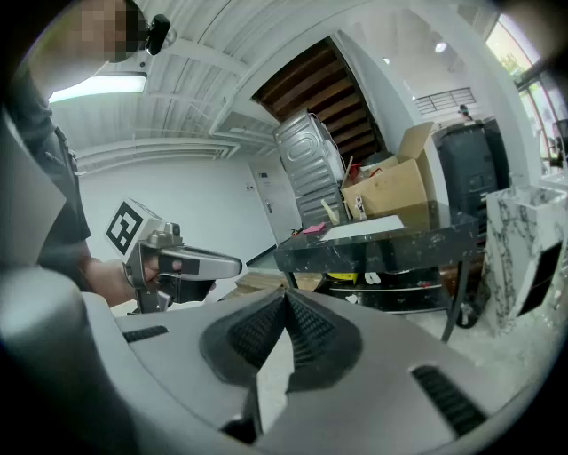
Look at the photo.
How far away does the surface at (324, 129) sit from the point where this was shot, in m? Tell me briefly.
The estimated depth of the surface at (324, 129) from the camera is 1.313 meters.
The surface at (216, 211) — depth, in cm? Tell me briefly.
The z-distance from the camera to the surface at (216, 211) is 216.3 centimeters.
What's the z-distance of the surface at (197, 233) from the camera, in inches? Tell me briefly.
From where the picture was taken, the surface at (197, 233) is about 72.8 inches away.
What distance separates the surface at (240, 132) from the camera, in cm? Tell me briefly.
The surface at (240, 132) lies at roughly 199.1 centimeters from the camera.
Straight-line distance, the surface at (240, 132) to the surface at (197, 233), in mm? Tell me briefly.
Taking depth into account, the surface at (240, 132) and the surface at (197, 233) are 1813 millimeters apart.
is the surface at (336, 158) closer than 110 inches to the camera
Yes
